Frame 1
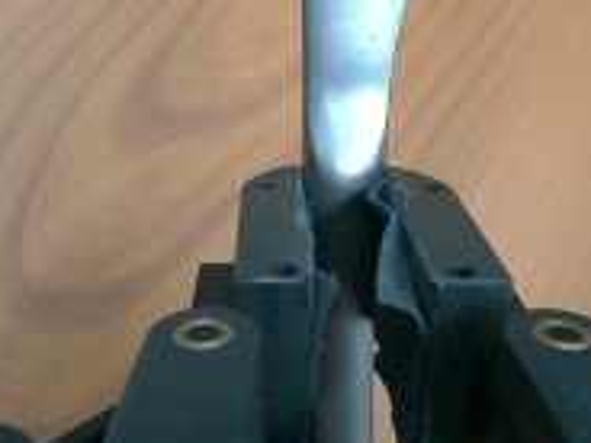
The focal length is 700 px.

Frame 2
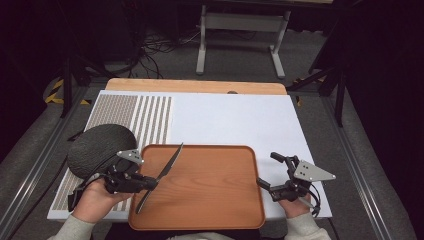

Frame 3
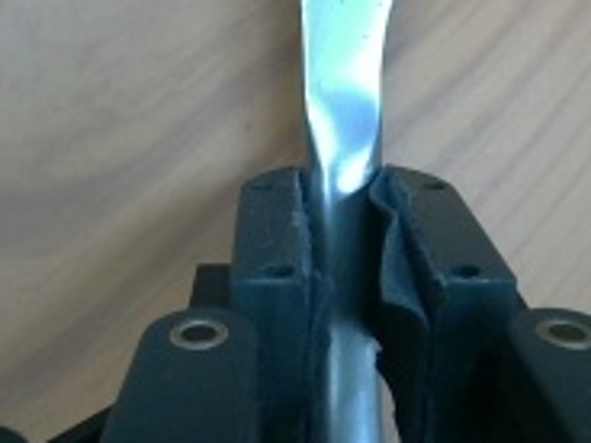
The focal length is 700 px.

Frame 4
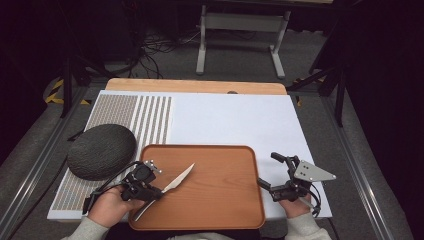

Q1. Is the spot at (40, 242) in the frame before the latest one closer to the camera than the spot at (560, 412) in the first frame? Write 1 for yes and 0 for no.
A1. 0

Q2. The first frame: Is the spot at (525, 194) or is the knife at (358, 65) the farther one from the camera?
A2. The spot at (525, 194)

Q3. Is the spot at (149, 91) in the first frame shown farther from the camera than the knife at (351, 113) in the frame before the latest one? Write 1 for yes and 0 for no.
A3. 1

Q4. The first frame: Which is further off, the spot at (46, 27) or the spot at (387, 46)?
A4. The spot at (46, 27)

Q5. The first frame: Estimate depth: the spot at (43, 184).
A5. About 16.1 cm

